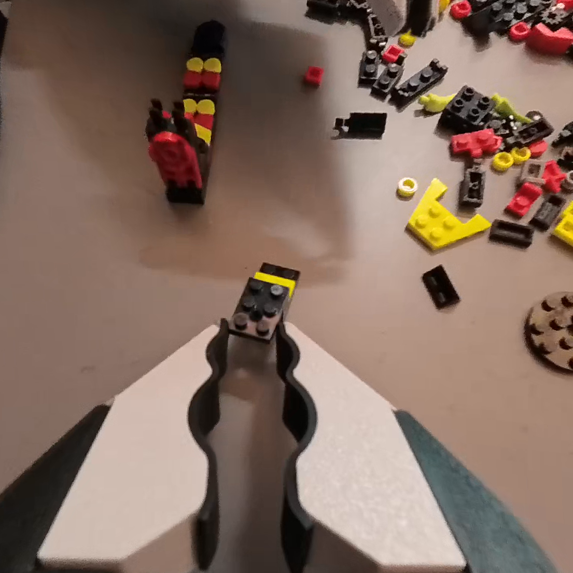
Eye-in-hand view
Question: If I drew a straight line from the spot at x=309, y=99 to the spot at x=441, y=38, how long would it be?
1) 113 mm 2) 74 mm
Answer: 2

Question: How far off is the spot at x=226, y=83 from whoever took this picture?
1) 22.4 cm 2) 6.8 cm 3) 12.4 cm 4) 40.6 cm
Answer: 1

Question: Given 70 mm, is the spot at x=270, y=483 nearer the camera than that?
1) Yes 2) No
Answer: 2

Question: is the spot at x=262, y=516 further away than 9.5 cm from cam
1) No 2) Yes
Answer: 2

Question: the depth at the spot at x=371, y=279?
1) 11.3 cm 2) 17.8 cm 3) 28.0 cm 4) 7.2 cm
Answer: 2

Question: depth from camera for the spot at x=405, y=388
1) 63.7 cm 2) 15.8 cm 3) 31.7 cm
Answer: 2

